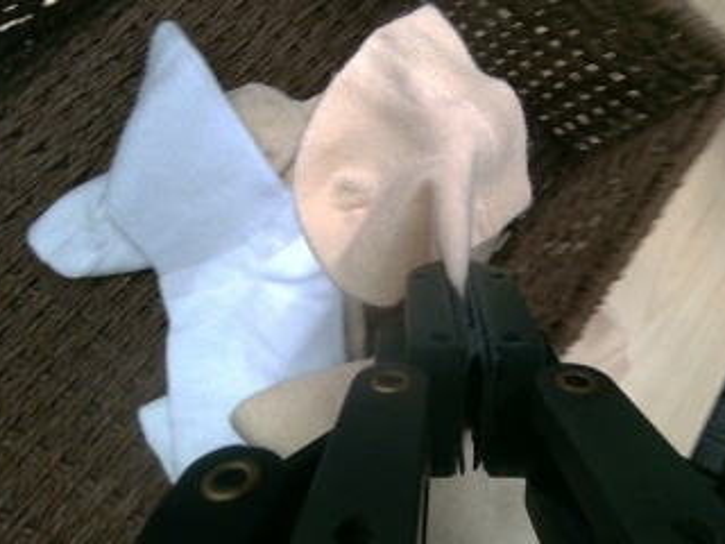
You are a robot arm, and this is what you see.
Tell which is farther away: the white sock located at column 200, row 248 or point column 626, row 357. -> point column 626, row 357
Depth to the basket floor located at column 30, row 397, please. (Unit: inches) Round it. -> 9 in
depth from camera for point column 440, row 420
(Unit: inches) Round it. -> 3 in
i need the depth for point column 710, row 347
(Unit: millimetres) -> 303 mm
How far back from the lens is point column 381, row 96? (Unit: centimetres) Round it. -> 11 cm
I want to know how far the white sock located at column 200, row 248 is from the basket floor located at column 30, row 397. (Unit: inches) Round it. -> 4 in
